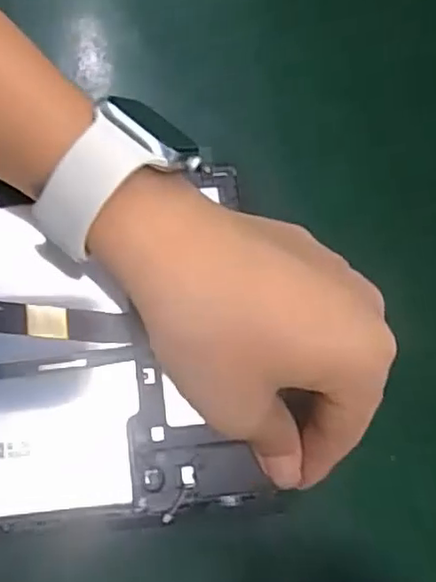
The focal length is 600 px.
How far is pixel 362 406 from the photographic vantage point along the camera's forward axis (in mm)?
249

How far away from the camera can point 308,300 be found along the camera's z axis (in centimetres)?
22.8

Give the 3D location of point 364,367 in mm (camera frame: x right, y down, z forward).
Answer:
(50, 24, 235)

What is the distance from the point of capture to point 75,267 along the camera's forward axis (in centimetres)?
32.8

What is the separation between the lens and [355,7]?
0.350 m

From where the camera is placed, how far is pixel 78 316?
279 mm

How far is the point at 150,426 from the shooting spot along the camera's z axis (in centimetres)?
28.2

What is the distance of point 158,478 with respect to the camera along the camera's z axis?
280mm

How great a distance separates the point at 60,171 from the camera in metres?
0.201

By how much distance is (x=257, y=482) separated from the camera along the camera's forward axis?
0.286 meters
